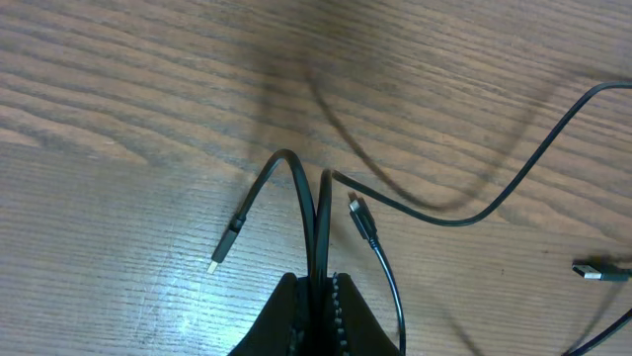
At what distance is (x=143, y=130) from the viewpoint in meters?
0.195

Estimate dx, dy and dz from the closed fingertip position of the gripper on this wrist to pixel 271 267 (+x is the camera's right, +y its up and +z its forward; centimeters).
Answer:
(-3.0, -2.5, 11.6)

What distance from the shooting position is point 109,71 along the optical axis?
7.48 inches

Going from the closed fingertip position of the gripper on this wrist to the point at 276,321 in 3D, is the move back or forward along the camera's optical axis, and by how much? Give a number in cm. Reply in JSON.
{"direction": "back", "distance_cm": 3.0}

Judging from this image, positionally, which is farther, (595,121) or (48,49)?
(595,121)

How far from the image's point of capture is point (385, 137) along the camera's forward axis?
0.217 metres

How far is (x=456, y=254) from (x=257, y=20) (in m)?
0.209

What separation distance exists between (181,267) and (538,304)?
0.262 metres

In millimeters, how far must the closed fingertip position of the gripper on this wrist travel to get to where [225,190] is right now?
126

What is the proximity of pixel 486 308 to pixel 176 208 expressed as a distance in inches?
9.07

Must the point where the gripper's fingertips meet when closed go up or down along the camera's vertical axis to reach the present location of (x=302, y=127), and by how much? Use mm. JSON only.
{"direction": "up", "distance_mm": 67}

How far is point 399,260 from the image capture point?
0.224m

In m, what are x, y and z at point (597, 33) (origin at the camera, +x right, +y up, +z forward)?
(0.208, 0.108, 0.237)

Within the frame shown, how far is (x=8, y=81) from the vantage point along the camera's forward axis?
0.599 feet

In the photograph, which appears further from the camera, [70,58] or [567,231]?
[567,231]

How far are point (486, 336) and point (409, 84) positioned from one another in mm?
194

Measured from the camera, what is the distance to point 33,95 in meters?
0.185

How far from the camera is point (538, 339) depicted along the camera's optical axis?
0.805 feet

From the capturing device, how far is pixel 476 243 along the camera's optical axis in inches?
9.15

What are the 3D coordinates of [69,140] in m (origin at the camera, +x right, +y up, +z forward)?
(-0.148, 0.022, 0.189)

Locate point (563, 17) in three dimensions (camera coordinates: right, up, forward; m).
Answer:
(0.179, 0.118, 0.232)

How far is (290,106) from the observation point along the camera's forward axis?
0.679 ft

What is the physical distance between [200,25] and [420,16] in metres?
0.143

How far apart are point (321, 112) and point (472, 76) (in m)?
0.111

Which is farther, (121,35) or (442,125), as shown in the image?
(442,125)
